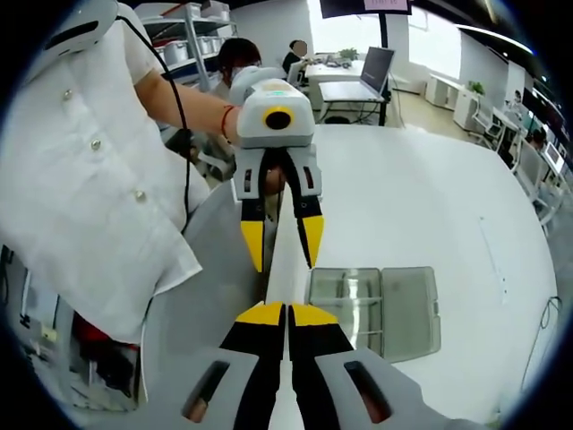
The spot at (357,151) has a depth from the camera of 0.56 m.
Judging by eye, the spot at (180,140) is 1.32 m from the camera.
Seen from the camera, the spot at (354,107) lies at a depth of 2.37 m.
